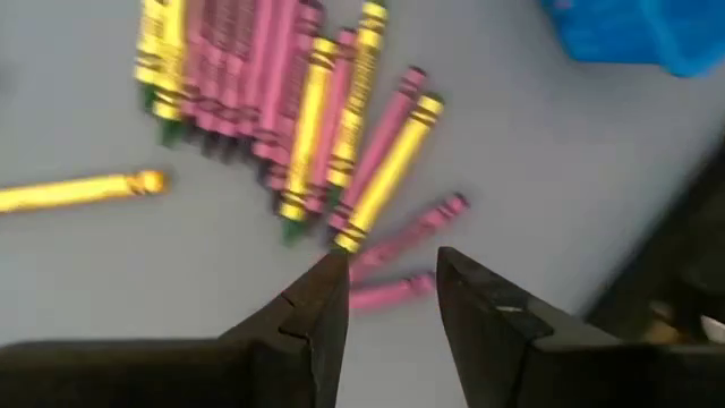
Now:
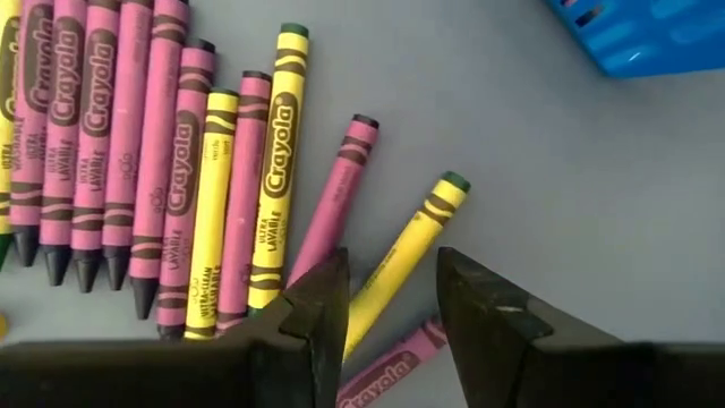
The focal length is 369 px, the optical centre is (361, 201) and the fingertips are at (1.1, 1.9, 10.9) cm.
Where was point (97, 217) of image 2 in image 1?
[236, 114]
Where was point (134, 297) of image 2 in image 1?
[254, 169]
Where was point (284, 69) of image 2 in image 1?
[369, 29]
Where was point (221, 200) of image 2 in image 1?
[320, 110]
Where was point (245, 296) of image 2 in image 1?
[328, 175]
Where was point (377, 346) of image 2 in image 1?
[405, 219]
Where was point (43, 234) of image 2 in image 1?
[201, 122]
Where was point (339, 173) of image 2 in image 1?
[398, 103]
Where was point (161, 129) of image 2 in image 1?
[285, 59]
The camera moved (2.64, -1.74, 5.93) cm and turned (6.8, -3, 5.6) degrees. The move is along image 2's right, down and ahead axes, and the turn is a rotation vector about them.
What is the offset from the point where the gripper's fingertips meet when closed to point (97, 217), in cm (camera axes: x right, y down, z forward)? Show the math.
Match in image 1: (236, 114)
Lens distortion: small
With the camera's turn undone = (236, 114) rotated by (-6.8, 3, -5.6) degrees = (254, 171)
Shift in x = 254 − 97 = 157 px
Pixels from centre = 254 − 361 = -107 px
Depth = (focal length × move right − pixels from centre × move ahead) ÷ shift = (369 × 2.64 − (-107) × 5.93) ÷ 157 = (974.16 − (-634.51)) ÷ 157 = 1608.67 ÷ 157 = 10.2 cm
Right of the camera = (x − centre x) × depth ÷ focal length = (97 − 361) × 10.2 ÷ 369 = -7.3 cm
Down from the camera = (y − centre y) × depth ÷ focal length = (217 − 201) × 10.2 ÷ 369 = 0.4 cm
From the fingertips = (right, down, depth) − fingertips = (-7.3, 0.4, 10.2) − (1.1, 1.9, 10.9) = (-8.4, -1.5, -0.7) cm
Would closing now pinch that exact spot? no
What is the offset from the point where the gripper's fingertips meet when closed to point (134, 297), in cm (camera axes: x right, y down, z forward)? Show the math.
Match in image 1: (254, 169)
Lens distortion: small
With the camera's turn undone = (254, 169) rotated by (-6.8, 3, -5.6) degrees = (274, 222)
Shift in x = 274 − 134 = 140 px
Pixels from centre = 274 − 361 = -87 px
Depth = (focal length × move right − pixels from centre × move ahead) ÷ shift = (369 × 2.64 − (-87) × 5.93) ÷ 140 = (974.16 − (-515.91)) ÷ 140 = 1490.07 ÷ 140 = 10.6 cm
Right of the camera = (x − centre x) × depth ÷ focal length = (134 − 361) × 10.6 ÷ 369 = -6.5 cm
Down from the camera = (y − centre y) × depth ÷ focal length = (297 − 201) × 10.6 ÷ 369 = 2.8 cm
From the fingertips = (right, down, depth) − fingertips = (-6.5, 2.8, 10.6) − (1.1, 1.9, 10.9) = (-7.6, 0.9, -0.3) cm
Would closing now pinch that exact spot? no
